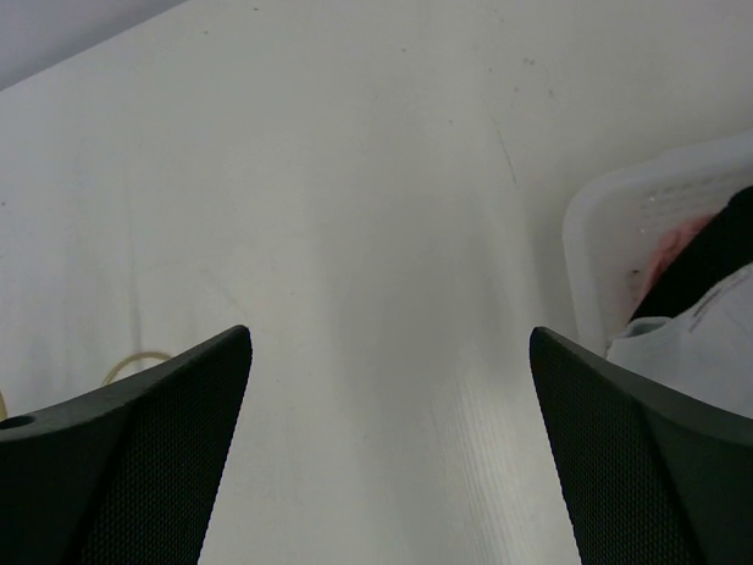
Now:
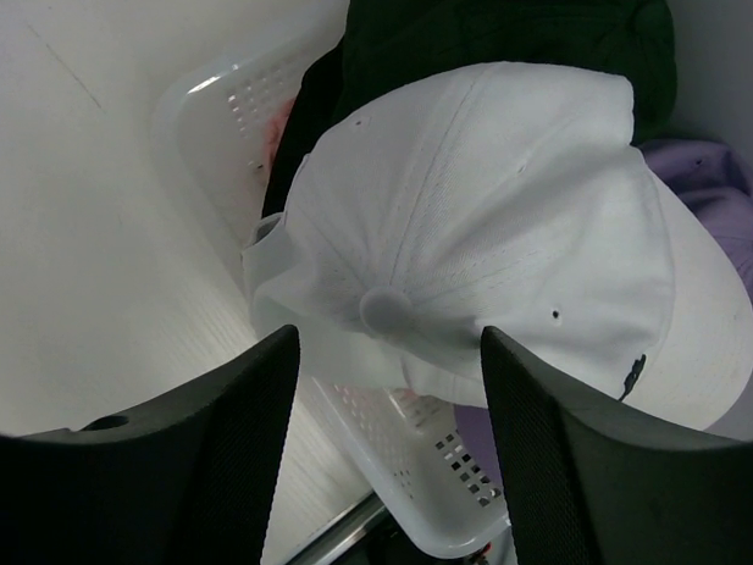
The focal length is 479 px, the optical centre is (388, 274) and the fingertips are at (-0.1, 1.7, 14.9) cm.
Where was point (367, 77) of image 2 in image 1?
out of view
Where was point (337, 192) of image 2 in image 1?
out of view
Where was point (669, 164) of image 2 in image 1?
out of view
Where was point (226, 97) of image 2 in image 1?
[644, 197]
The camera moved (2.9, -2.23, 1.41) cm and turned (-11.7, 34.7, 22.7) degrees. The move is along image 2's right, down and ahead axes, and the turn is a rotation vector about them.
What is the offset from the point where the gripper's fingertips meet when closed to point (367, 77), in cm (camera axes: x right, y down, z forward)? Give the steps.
Same point in image 1: out of view, so can't triangulate
Estimated depth ≈ 21.8 cm
Right of the camera = (x - centre x) * depth / focal length = (367 - 388) * 21.8 / 479 = -1.0 cm
Down from the camera = (y - centre y) * depth / focal length = (77 - 274) * 21.8 / 479 = -9.0 cm
Offset = (right, down, depth) - fingertips = (-1.0, -9.0, 21.8) - (-0.1, 1.7, 14.9) = (-0.9, -10.7, 6.9) cm
Between the fingers? no
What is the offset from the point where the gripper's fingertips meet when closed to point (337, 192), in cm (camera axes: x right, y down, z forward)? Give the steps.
Same point in image 1: out of view, so can't triangulate
Estimated depth ≈ 17.1 cm
Right of the camera = (x - centre x) * depth / focal length = (337 - 388) * 17.1 / 479 = -1.8 cm
Down from the camera = (y - centre y) * depth / focal length = (192 - 274) * 17.1 / 479 = -2.9 cm
Offset = (right, down, depth) - fingertips = (-1.8, -2.9, 17.1) - (-0.1, 1.7, 14.9) = (-1.7, -4.6, 2.2) cm
Between the fingers? no
